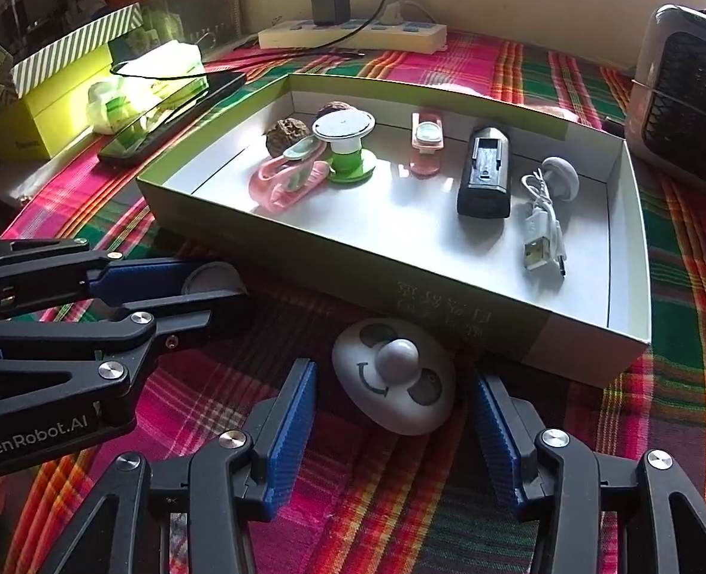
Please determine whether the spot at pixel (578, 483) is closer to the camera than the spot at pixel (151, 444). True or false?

True

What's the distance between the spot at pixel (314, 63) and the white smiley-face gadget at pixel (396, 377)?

38.5 centimeters

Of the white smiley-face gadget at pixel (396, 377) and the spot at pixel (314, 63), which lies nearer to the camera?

The white smiley-face gadget at pixel (396, 377)

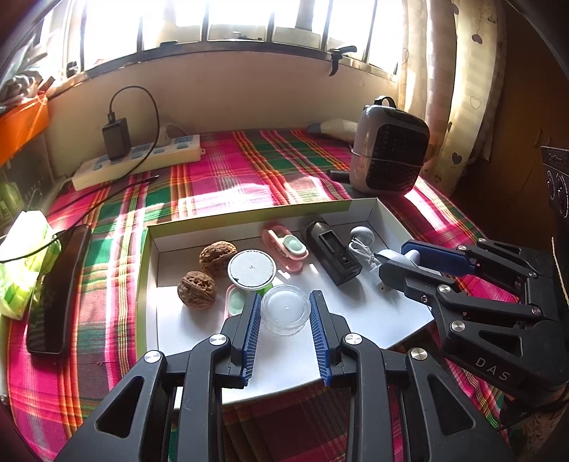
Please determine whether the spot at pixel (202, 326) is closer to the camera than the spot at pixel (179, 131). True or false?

True

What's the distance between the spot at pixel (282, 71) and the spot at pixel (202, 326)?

50.8 centimeters

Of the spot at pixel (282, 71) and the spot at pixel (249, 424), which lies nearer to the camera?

The spot at pixel (249, 424)

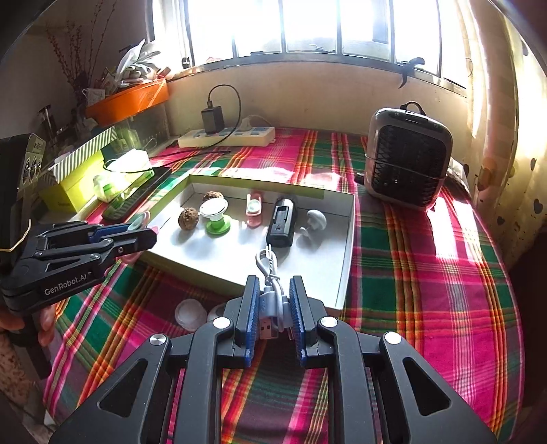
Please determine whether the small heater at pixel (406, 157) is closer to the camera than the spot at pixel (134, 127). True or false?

True

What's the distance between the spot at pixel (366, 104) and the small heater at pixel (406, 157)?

32.1 centimeters

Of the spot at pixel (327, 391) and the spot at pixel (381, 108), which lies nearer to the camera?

The spot at pixel (327, 391)

